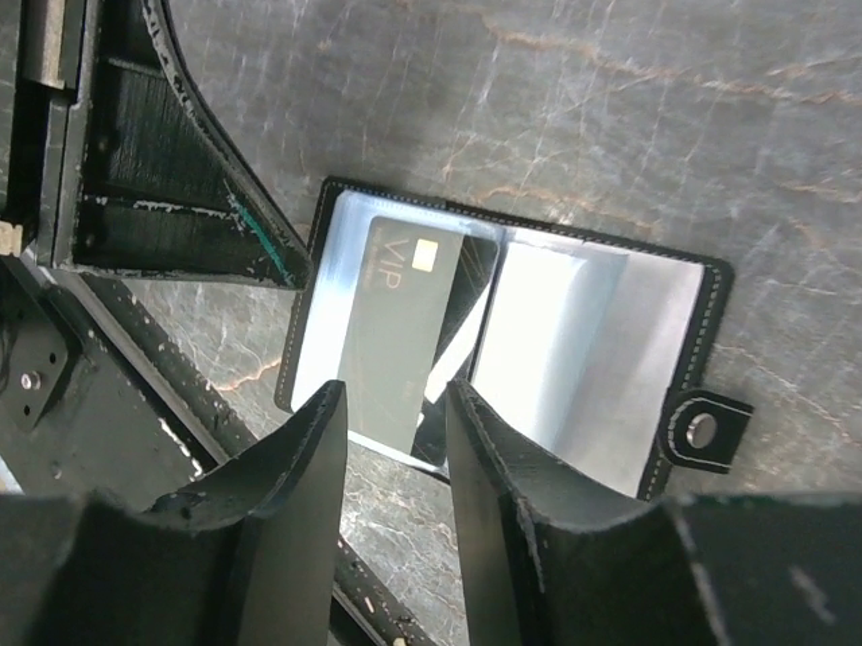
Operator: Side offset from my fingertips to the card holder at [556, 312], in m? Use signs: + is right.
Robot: 0.054
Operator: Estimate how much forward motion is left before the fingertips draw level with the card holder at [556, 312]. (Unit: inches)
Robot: 1.9
